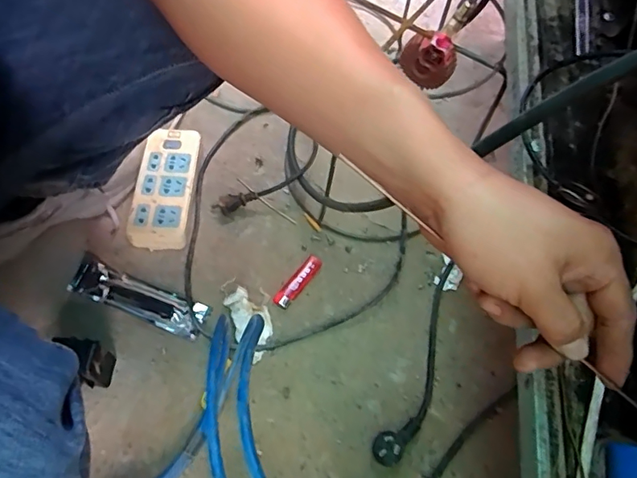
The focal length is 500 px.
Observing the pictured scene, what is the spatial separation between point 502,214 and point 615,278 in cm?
7.8

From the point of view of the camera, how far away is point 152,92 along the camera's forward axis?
1.418 feet

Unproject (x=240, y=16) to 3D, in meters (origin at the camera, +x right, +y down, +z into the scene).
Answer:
(-0.045, -0.129, 0.289)

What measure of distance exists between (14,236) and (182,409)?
0.287 meters

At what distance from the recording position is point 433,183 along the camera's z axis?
0.266 meters

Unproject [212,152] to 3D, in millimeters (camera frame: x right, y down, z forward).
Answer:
(-160, -131, 750)

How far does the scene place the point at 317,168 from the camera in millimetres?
746

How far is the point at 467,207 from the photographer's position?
0.259 meters

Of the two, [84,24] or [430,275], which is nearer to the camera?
[84,24]

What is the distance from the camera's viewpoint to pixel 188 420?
56.2 cm

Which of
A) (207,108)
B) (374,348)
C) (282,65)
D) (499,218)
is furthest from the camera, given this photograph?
(207,108)

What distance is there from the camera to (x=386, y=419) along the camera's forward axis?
0.585m

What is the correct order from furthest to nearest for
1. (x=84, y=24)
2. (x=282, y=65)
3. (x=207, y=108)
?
(x=207, y=108) > (x=84, y=24) > (x=282, y=65)

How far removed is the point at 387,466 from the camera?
21.56 inches

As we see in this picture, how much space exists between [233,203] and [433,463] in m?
0.409

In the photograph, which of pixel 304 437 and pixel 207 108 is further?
pixel 207 108

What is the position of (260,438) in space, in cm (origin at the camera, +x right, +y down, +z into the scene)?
(-6.6, 22.6, 56.5)

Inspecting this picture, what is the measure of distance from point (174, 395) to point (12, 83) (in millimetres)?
365

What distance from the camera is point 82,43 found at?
15.49 inches

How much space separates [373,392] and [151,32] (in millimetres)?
452

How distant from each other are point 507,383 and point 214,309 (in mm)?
375

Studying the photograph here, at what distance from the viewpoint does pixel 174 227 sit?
0.649 meters

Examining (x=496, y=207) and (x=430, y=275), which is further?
(x=430, y=275)
